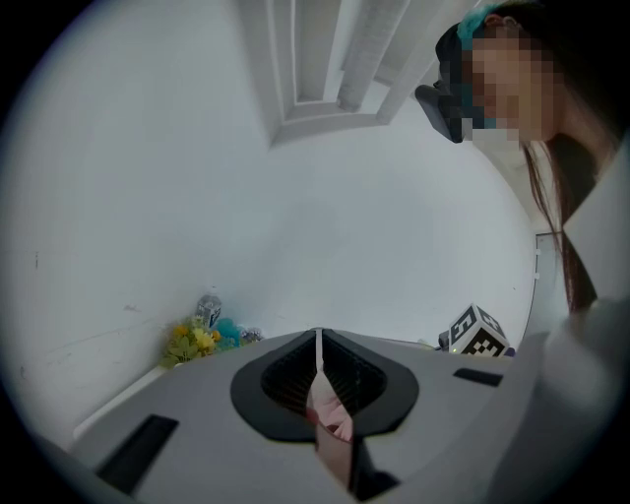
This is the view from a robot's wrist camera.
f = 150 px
As far as I can tell, pixel (x=326, y=157) is 60.3 cm from the camera.
Along the optical axis, pixel (x=337, y=220) lies beyond pixel (x=227, y=207) by 14.9 cm.
Pixel (x=400, y=220) is at a depth of 62.2 cm.
The camera sees pixel (x=254, y=340) at a depth of 40.9 cm.
Pixel (x=203, y=317) lies at roughly 38.5 cm from the camera.
As the crow flies, pixel (x=254, y=340) to pixel (x=203, y=317) is 18.2 cm.
The estimated depth of pixel (x=350, y=184) from the camera is 60.7 cm.
